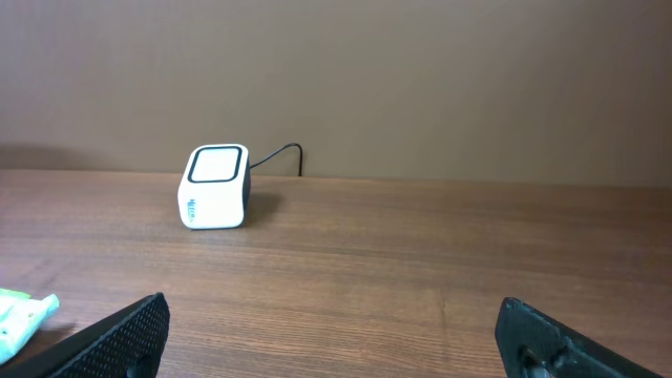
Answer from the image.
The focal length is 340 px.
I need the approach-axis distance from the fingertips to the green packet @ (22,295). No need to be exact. 18 cm
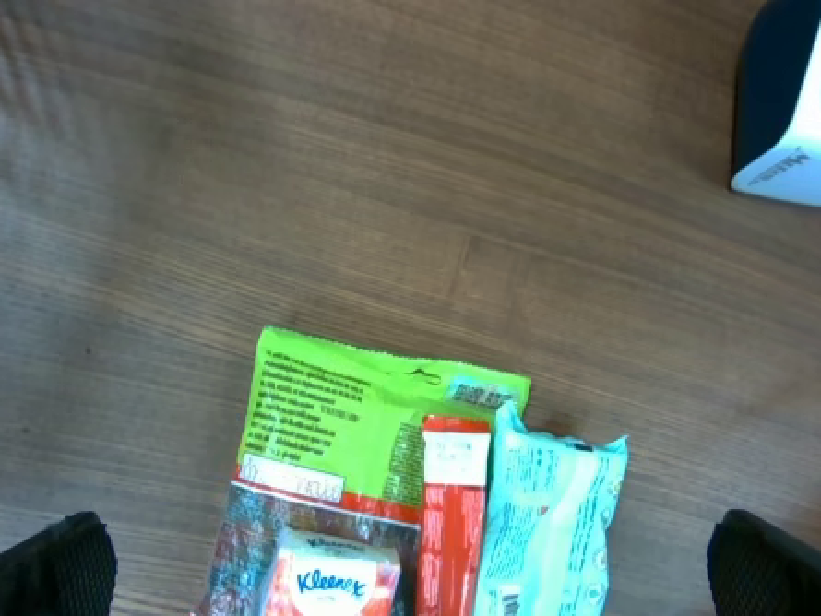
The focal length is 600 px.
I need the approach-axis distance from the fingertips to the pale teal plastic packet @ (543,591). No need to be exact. 14 cm
